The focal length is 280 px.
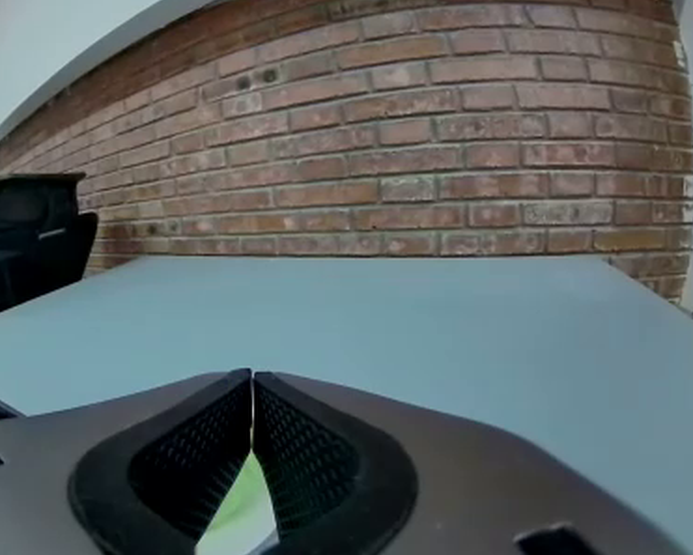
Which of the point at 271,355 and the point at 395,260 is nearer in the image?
the point at 271,355

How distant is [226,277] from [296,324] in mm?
249

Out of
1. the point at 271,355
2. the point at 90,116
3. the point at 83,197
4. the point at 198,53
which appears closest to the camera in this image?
the point at 271,355

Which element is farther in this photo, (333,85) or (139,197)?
(139,197)

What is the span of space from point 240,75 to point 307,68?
16.9 cm

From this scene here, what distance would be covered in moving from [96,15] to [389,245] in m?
0.992

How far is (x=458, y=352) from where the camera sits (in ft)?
1.106

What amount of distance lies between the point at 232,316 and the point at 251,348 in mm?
96

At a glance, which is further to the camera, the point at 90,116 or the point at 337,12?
the point at 90,116

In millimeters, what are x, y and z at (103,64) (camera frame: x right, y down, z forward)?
(-743, -690, 515)

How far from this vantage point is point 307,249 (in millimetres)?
661

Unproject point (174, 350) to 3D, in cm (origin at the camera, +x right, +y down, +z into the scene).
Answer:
(-21.9, 10.5, 32.4)

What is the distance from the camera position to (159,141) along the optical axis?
0.603 m

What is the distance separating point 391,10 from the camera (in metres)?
0.448

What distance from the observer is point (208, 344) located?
342 millimetres

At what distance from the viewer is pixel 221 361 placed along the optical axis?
0.314 m

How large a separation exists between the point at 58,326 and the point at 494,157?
0.878 meters

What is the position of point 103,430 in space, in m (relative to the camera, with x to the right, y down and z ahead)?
(-0.059, 0.044, 0.053)

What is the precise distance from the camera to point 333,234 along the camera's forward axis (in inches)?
25.17

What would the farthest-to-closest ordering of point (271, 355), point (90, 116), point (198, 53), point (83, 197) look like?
point (83, 197) > point (90, 116) > point (198, 53) > point (271, 355)

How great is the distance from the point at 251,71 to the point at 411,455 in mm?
720

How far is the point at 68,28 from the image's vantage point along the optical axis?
353mm

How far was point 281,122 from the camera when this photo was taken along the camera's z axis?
560 mm
